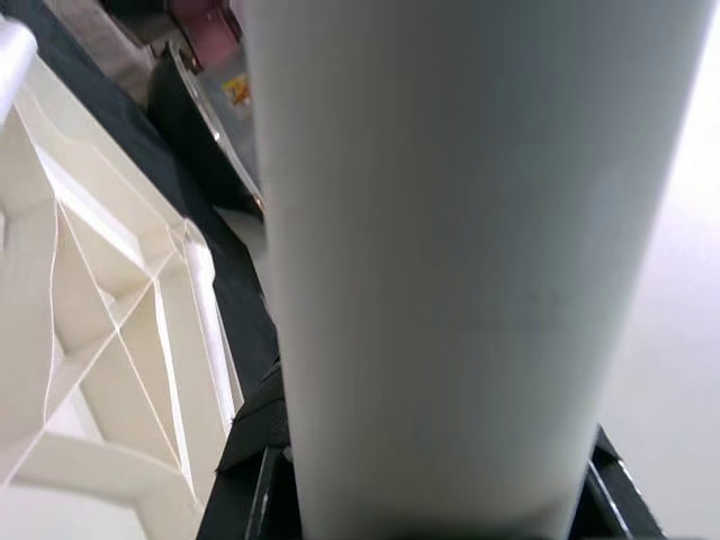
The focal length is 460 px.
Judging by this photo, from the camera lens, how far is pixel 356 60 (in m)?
0.039

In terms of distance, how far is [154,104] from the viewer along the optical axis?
751 mm

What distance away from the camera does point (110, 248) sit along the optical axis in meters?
0.321

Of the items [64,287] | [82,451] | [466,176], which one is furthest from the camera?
[64,287]

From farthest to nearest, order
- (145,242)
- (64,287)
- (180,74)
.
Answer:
(180,74) → (145,242) → (64,287)

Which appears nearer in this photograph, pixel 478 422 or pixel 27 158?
pixel 478 422

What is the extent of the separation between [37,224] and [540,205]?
12.11 inches

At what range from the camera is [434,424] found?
50mm

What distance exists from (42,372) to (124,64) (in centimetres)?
72.8

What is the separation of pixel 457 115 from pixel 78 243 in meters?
0.304

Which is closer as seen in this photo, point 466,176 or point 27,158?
point 466,176

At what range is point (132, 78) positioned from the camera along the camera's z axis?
764 mm

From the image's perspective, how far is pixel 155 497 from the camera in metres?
0.256

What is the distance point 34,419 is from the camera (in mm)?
193

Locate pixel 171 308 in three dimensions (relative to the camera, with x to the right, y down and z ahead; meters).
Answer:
(-0.170, 0.034, 0.394)

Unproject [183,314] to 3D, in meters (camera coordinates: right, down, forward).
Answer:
(-0.159, 0.038, 0.393)

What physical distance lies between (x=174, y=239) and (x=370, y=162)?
1.420 feet

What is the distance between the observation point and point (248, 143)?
31.98 inches

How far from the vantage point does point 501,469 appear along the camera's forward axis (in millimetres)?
52

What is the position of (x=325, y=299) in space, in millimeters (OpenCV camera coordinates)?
(-4, 3, 48)

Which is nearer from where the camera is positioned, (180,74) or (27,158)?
(27,158)

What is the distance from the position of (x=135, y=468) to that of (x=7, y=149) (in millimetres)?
201
